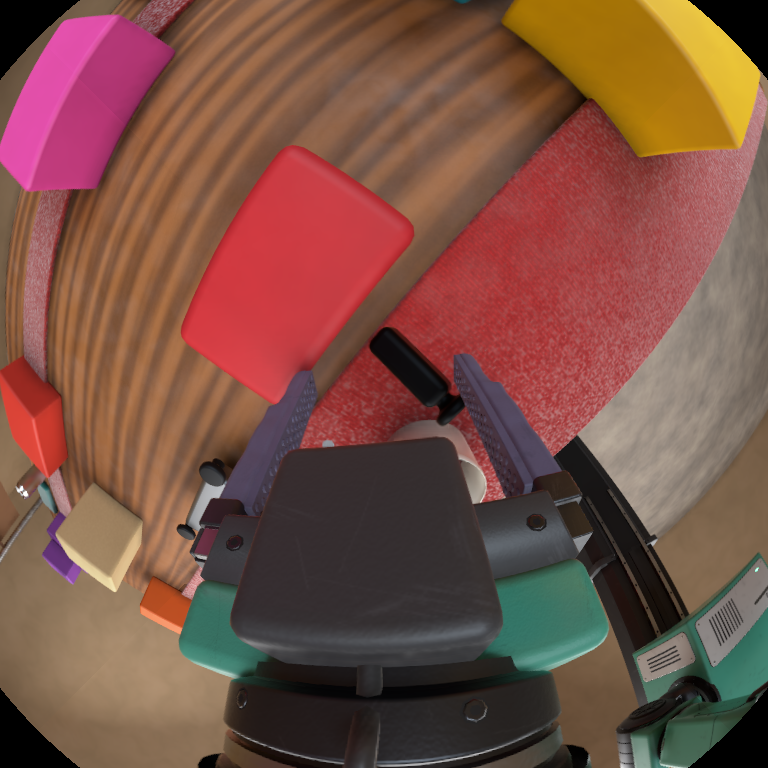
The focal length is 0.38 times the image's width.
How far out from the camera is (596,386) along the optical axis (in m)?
0.306

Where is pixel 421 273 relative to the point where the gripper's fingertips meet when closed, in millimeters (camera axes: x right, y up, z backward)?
(36, 99, -95)

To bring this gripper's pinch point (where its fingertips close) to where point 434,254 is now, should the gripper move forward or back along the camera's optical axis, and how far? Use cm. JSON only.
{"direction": "forward", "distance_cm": 8.7}

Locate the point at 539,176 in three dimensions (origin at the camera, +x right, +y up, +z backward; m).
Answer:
(0.146, 0.195, -0.203)

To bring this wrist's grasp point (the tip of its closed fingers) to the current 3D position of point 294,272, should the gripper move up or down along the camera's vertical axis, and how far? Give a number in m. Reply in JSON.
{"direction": "up", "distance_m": 0.053}

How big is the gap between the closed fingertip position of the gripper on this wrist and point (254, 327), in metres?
0.079

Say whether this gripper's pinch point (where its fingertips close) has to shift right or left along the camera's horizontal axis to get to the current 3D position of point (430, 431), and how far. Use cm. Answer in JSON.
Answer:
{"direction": "right", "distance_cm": 4.8}

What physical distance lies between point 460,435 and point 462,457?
0.054 m

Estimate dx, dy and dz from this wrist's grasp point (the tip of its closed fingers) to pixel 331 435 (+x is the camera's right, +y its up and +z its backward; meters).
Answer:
(-0.060, -0.064, -0.163)

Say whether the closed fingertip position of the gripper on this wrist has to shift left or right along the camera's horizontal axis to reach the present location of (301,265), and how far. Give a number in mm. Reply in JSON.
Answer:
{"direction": "left", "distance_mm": 42}

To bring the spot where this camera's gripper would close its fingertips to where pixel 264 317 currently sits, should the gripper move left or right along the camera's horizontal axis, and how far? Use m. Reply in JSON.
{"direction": "left", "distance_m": 0.066}

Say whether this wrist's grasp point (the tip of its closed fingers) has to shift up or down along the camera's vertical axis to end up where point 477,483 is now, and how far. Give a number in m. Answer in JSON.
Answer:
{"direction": "down", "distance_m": 0.116}

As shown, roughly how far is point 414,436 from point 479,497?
10.2 centimetres

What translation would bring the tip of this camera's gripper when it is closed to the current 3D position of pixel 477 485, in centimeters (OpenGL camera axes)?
(10.4, -11.8, -13.6)

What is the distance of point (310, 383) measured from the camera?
159mm

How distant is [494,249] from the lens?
23.9 centimetres

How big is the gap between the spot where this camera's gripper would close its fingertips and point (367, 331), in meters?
0.132

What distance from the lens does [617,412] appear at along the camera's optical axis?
1292 mm

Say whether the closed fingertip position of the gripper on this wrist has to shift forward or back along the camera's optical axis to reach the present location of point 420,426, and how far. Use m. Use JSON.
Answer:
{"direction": "forward", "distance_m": 0.144}

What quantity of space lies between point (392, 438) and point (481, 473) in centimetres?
10.4
